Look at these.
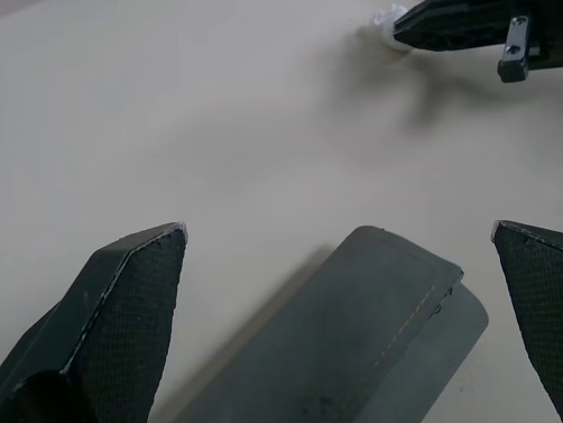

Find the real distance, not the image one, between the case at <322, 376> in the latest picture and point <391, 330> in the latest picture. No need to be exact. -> approximately 3 cm
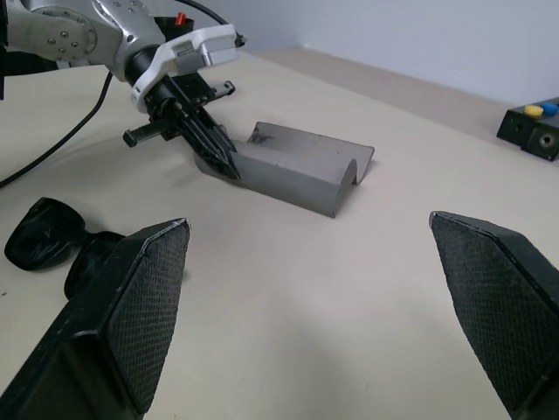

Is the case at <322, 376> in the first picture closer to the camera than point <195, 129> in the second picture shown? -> yes
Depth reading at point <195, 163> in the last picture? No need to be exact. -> approximately 37 cm
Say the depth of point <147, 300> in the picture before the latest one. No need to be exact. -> approximately 8 cm
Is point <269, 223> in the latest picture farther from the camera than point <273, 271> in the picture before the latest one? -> yes
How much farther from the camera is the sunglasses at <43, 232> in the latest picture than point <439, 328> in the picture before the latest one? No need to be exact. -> 9 cm
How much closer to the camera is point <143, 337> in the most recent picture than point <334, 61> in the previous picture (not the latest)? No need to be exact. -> 23 cm
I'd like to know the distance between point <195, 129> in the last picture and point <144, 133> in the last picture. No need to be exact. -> approximately 5 cm
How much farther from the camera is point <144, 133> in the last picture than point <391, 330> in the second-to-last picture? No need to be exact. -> 14 cm
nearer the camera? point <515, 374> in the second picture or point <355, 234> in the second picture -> point <515, 374> in the second picture
